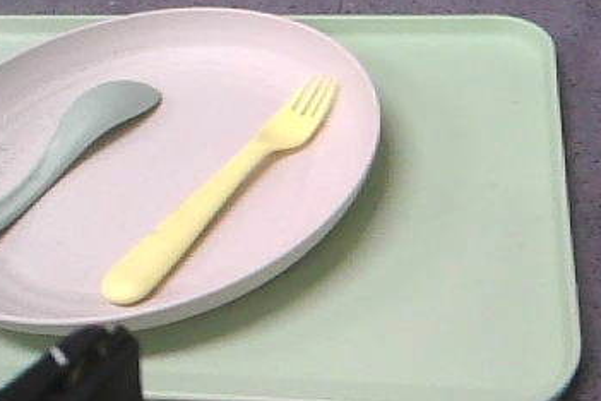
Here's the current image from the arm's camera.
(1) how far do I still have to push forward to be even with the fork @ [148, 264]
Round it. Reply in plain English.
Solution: Measured along the approach axis, the fingertips are short of the fork by 22 cm.
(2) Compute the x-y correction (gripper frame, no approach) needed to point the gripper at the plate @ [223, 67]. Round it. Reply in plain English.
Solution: The sideways and vertical offset from the gripper's axis to the plate @ [223, 67] is 9 cm to the left and 5 cm down.
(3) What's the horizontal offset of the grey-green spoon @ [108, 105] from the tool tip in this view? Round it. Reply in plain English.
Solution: Taken left-right from the claw, the grey-green spoon is located 14 cm to the left.
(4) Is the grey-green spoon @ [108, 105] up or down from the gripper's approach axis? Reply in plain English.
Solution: For pointing at the grey-green spoon @ [108, 105], the required vertical shift in gripper coordinates is down.
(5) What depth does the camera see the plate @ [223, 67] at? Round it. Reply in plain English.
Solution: Along the camera's viewing axis, the plate is 47 cm out.
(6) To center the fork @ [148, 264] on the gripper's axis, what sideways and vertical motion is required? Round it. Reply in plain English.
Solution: The in-plane displacement from the gripper axis to the fork @ [148, 264] amounts to 10 cm to the left and 10 cm down.
